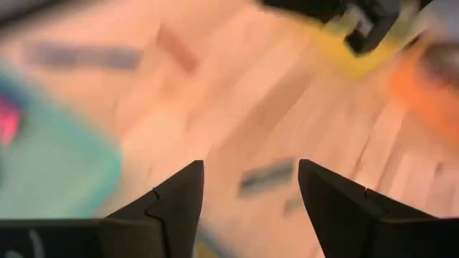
**What's the left-right separation from the fingertips to the teal translucent bin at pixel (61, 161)? Answer in mm.**
205 mm left

**Approach-axis distance from fingertips to the teal translucent bin, please. Answer in mm.**
Approx. 138 mm

